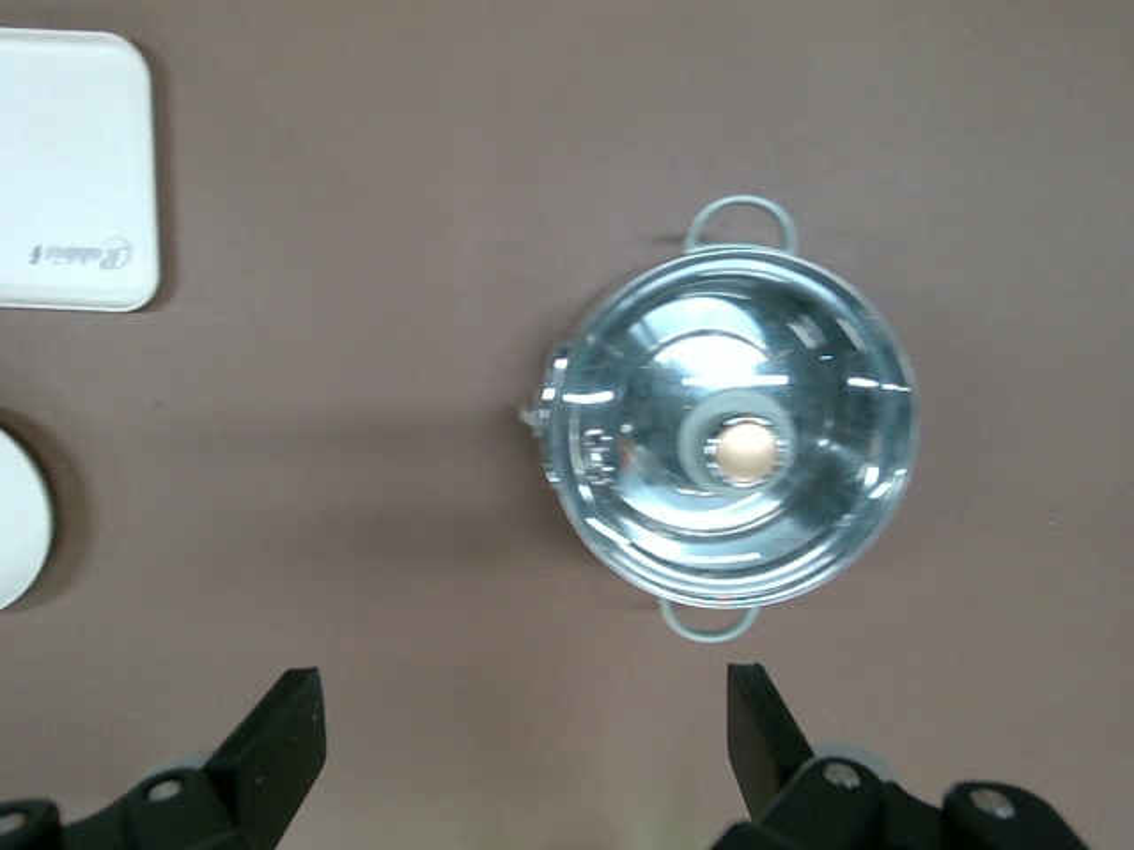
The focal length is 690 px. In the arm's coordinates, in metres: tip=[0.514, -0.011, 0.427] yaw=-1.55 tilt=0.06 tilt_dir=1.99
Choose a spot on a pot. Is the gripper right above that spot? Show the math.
Pot: pixel (730, 440)
Going straight down, the gripper lands at: (577, 451)
Gap right in the image ≈ 0.092 m
Gap up in the image ≈ 0.017 m
Image right, in the arm's axes = (cos(yaw), sin(yaw)) = (cos(-1.55), sin(-1.55)) = (0.021, -1.000)
Image up, in the arm's axes = (-sin(yaw), cos(yaw)) = (1.000, 0.021)
Move = gap right × image right + gap up × image up = 0.092 × (0.021, -1.000) + 0.017 × (1.000, 0.021) = (0.019, -0.092) m
Goal = tip + move = (0.514, -0.011) + (0.019, -0.092) = (0.533, -0.103) m
Distance to move = √(0.019² + (-0.092)²) = 0.094 m
Lined up (within 0.02 m)? 0.094 ≥ 0.02, so no
